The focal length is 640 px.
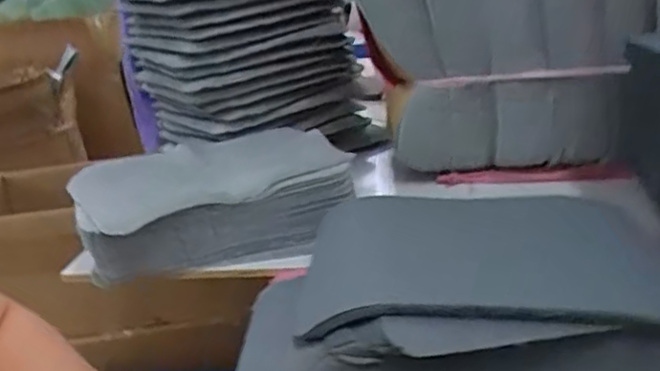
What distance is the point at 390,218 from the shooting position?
53.9cm

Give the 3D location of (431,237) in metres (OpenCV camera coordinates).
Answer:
(0.085, 0.044, 0.535)

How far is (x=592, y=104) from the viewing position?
23.97 inches

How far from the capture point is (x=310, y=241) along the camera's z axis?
553mm

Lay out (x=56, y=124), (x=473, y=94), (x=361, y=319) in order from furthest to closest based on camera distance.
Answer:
(x=56, y=124) > (x=473, y=94) > (x=361, y=319)

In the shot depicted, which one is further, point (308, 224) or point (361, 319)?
point (308, 224)

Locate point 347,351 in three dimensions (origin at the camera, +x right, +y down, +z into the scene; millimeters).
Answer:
(10, 92, 355)

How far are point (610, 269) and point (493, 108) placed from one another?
0.691 ft

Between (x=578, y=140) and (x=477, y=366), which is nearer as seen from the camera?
(x=477, y=366)

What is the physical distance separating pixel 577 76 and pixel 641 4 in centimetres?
8.5

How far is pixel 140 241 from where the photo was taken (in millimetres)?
504

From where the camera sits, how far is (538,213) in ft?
1.588

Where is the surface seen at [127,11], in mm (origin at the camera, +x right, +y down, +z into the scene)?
(-225, -193, 712)

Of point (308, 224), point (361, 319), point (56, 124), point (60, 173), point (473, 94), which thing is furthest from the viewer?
point (56, 124)

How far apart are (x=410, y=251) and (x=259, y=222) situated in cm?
13.2

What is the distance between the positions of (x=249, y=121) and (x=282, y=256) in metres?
0.217

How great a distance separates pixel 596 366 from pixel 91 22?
2.566 metres

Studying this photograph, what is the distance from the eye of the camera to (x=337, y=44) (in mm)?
764

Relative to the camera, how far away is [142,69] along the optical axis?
0.726 meters

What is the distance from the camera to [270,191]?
539 millimetres

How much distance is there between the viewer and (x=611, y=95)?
592 millimetres

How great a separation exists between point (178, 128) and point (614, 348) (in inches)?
21.36

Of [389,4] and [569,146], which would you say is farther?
[389,4]
